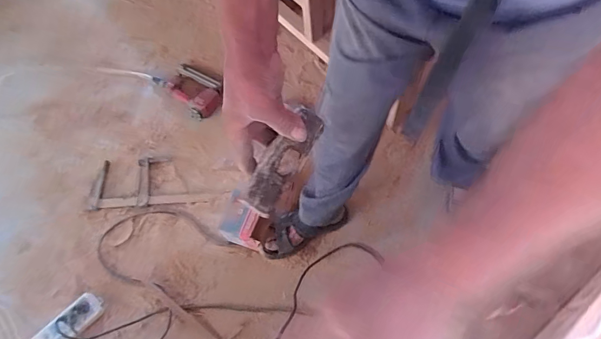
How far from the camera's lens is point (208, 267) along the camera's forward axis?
1.148 meters

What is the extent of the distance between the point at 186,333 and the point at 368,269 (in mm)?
532

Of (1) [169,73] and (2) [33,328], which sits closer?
(2) [33,328]

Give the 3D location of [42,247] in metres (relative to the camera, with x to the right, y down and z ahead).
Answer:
(-0.766, 0.231, 1.157)

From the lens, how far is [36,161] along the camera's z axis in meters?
1.298

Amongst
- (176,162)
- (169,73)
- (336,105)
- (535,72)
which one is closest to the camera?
(535,72)

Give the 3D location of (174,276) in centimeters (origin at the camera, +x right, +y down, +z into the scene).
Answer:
(-36.5, 31.1, 112.8)

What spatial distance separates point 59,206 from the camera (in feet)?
4.043

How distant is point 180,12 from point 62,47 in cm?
43.8

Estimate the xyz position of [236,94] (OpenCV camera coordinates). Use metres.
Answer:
(-0.067, -0.078, 0.407)

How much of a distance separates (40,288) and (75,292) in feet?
0.296

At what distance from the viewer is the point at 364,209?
47.04 inches

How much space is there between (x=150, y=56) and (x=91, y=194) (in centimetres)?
54.7

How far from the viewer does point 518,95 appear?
611mm

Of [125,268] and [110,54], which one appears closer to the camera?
[125,268]

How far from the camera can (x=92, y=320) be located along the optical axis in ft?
3.534

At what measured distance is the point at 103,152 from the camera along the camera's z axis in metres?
1.367

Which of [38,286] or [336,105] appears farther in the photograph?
[38,286]

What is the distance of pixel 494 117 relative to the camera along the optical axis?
0.681 meters

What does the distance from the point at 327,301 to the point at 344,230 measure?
8.40 inches

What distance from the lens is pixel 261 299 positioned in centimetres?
109.4

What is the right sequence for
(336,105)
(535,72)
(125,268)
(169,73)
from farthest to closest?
(169,73)
(125,268)
(336,105)
(535,72)

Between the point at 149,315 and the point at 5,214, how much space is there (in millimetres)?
571
